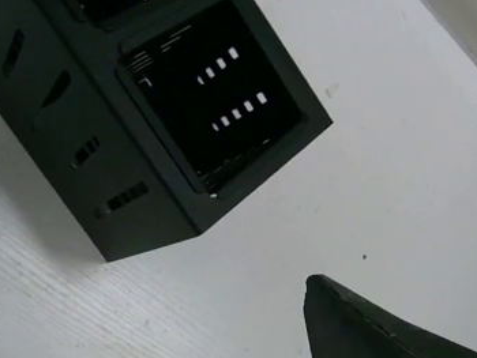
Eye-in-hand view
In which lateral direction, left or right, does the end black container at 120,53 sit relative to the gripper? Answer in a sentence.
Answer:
I'd say left.
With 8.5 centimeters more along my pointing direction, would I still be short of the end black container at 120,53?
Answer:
Yes
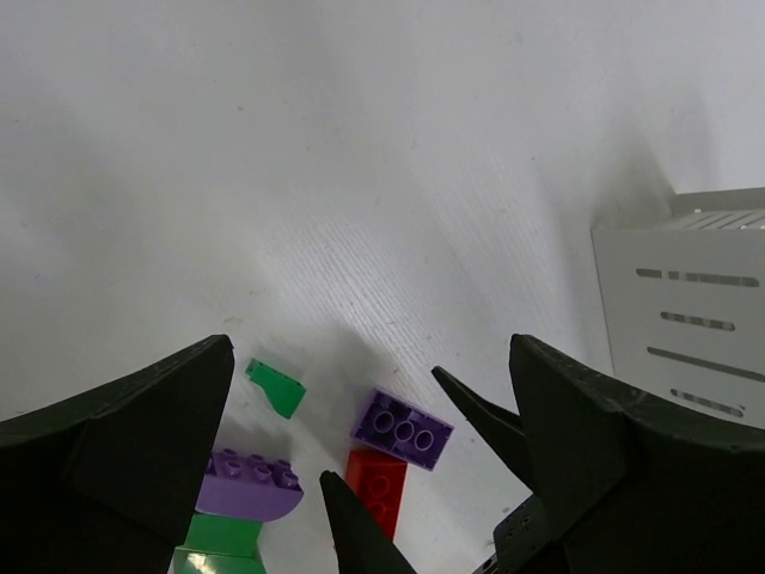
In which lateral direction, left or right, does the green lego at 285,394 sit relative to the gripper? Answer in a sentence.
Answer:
I'd say left.
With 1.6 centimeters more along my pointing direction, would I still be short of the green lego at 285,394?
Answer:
Yes
